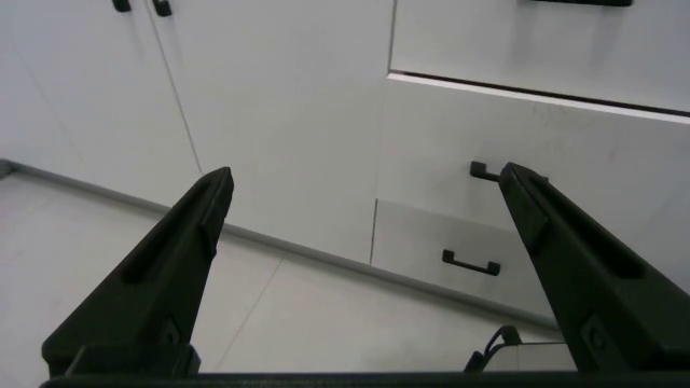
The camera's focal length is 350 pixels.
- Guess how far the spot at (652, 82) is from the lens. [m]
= 0.388
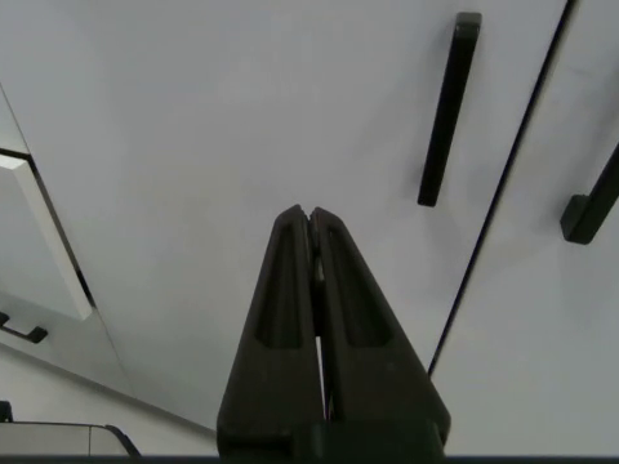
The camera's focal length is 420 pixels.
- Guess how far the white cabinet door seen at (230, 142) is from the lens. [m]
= 0.297
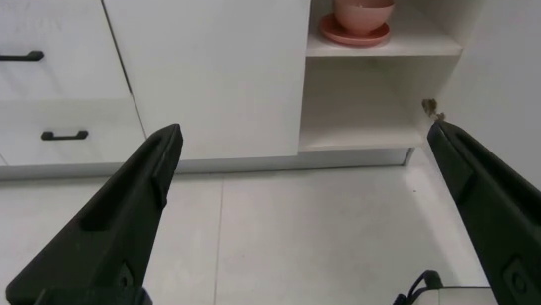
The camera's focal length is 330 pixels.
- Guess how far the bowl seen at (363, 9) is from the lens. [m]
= 0.713
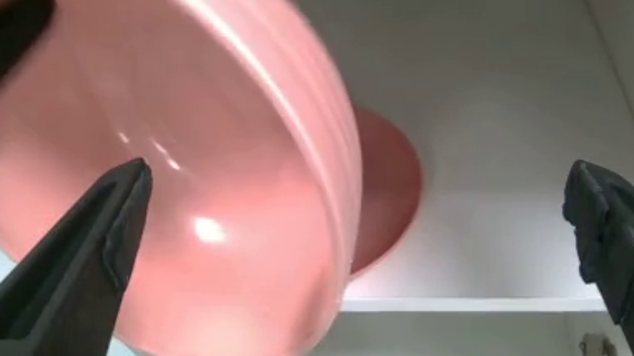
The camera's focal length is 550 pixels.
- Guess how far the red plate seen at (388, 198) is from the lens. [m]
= 0.362
